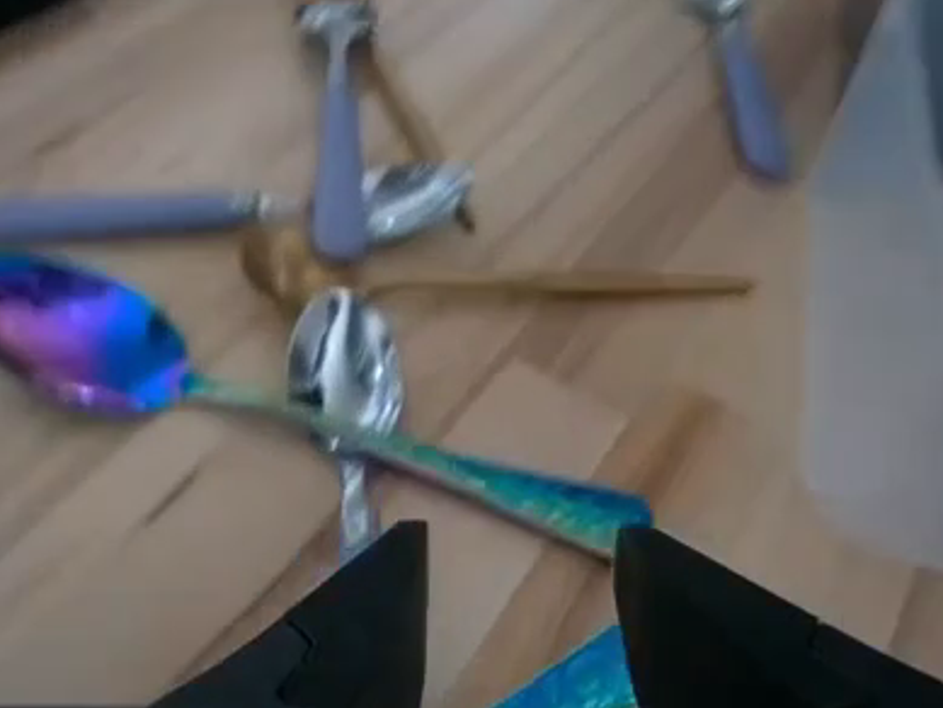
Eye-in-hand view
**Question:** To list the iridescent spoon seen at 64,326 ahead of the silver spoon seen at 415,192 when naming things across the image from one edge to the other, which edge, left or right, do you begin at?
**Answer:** left

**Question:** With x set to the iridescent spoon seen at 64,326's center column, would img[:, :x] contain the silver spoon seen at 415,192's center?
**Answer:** no

